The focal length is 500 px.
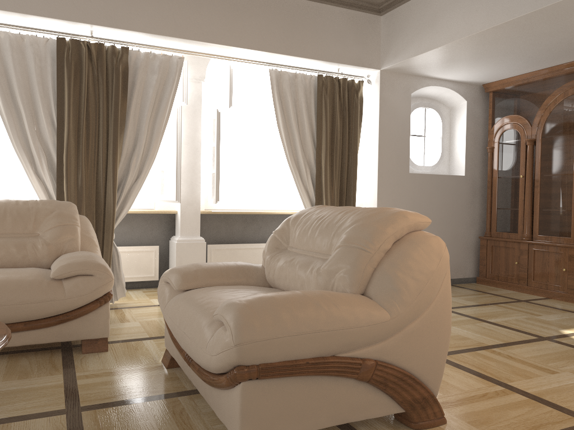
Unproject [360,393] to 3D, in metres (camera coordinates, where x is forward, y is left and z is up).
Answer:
(1.90, -0.28, -0.68)

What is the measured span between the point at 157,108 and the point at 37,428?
9.99ft

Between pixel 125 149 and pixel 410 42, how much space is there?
2821 millimetres

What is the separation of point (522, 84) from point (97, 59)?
4232 millimetres

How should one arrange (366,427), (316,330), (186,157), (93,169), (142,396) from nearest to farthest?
(316,330) < (366,427) < (142,396) < (93,169) < (186,157)

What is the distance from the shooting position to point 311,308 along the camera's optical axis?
6.00ft

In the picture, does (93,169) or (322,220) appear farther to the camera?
(93,169)

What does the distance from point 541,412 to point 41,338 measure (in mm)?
2609

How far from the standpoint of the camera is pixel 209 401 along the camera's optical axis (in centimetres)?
201

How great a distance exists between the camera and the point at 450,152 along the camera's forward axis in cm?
593

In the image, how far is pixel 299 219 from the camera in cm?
273

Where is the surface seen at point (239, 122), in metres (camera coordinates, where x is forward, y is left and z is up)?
(5.59, 0.53, 1.04)

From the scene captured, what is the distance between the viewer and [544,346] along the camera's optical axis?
325 cm

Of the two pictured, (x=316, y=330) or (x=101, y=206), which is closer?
(x=316, y=330)

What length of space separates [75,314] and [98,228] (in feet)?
4.71

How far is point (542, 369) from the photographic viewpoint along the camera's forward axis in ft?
9.13

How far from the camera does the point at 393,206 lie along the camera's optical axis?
5304mm

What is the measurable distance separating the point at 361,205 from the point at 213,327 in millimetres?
3732

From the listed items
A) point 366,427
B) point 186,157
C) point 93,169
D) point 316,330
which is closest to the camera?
point 316,330

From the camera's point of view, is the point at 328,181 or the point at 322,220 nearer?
the point at 322,220

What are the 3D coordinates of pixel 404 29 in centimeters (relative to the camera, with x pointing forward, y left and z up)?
(481, -114, 179)

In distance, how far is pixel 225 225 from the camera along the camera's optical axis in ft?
17.9

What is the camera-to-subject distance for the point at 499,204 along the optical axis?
18.3 ft
